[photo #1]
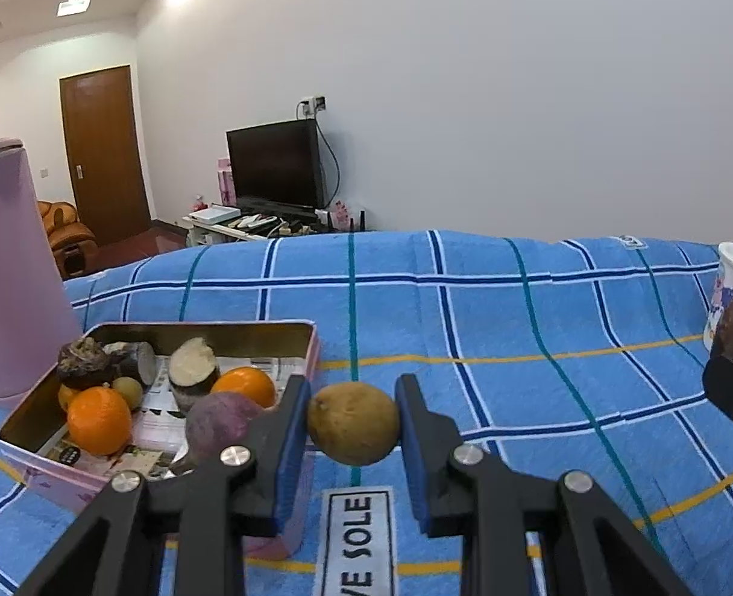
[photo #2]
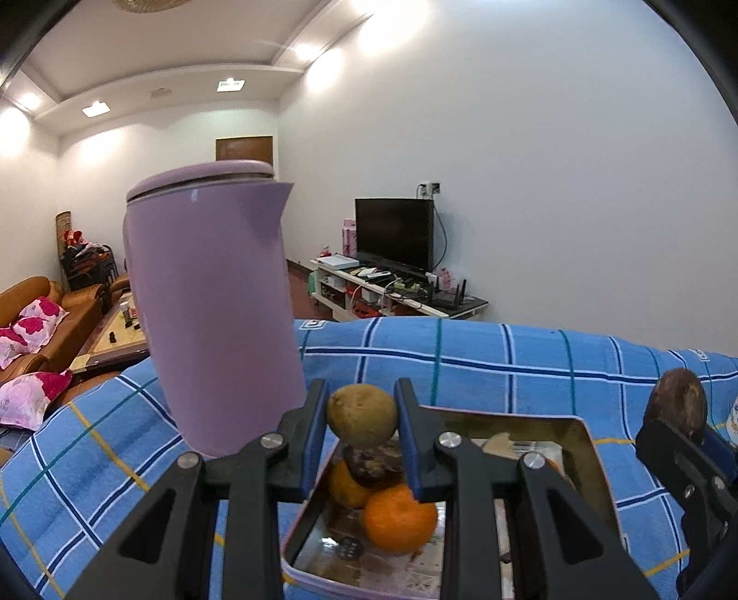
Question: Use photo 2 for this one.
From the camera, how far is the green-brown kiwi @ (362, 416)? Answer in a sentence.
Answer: The camera is 9.9 cm from the green-brown kiwi @ (362, 416).

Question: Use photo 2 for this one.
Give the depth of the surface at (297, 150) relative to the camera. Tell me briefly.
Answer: Looks like 310.3 cm.

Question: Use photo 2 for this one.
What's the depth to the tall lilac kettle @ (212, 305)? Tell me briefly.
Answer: Somewhere near 15.6 cm.

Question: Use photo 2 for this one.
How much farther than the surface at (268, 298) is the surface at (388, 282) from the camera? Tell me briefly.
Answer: By about 155.7 cm.

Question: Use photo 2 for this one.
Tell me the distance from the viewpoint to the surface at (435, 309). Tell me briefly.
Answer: Depth: 137.5 cm.

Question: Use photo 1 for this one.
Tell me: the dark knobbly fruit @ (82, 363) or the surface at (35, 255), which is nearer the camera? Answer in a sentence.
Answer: That would be the dark knobbly fruit @ (82, 363).

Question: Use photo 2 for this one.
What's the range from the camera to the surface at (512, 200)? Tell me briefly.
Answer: Around 121.1 cm.

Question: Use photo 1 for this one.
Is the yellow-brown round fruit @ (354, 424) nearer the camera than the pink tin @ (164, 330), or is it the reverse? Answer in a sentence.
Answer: The yellow-brown round fruit sits closer.

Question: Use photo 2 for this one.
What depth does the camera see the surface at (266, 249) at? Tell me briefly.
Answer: Somewhere near 17.6 cm.

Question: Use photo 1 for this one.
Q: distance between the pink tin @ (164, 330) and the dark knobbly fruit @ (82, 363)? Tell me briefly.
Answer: Just about 7.5 cm.

